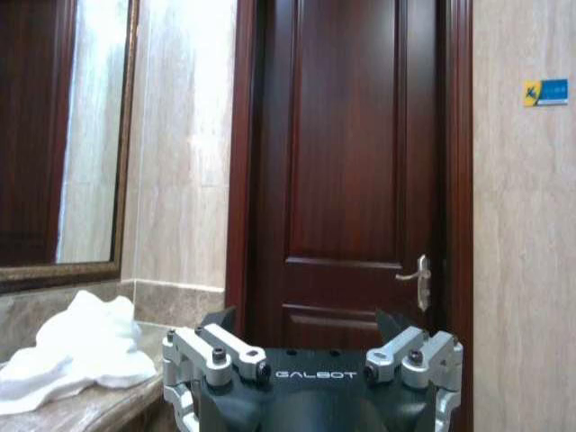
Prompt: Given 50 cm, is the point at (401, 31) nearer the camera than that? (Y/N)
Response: N

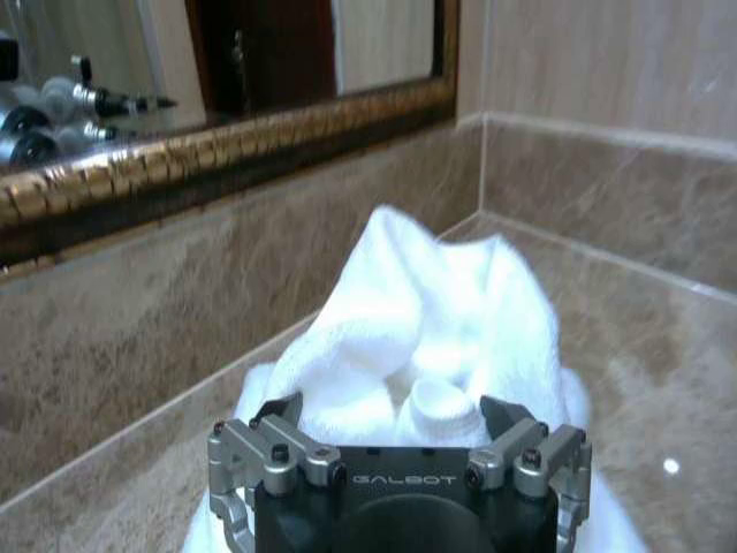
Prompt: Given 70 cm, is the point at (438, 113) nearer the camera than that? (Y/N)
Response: Y

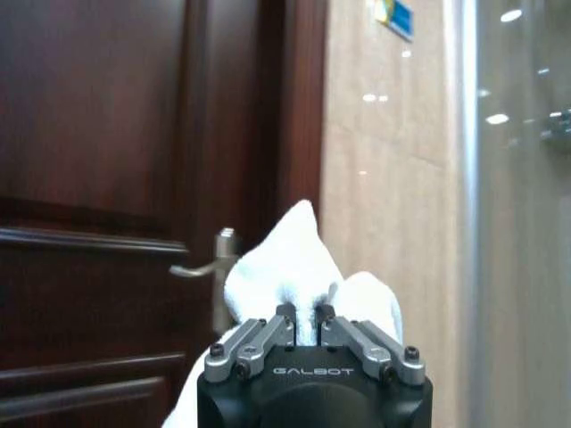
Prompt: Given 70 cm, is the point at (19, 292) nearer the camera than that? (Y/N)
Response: Y

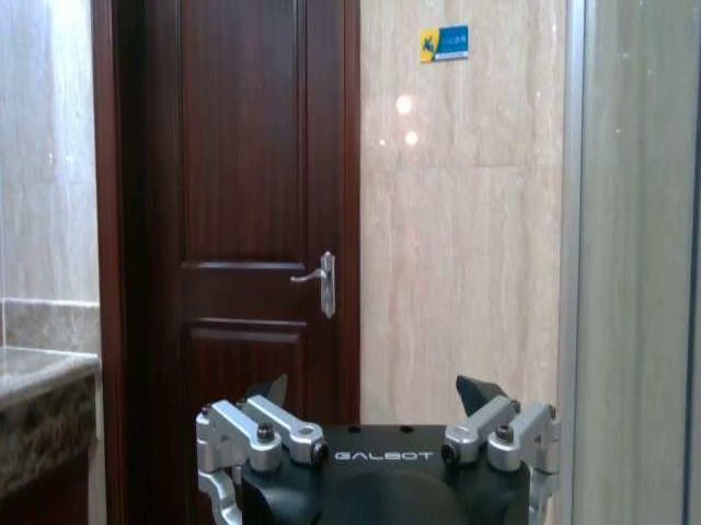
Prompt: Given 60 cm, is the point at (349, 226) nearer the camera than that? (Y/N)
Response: N

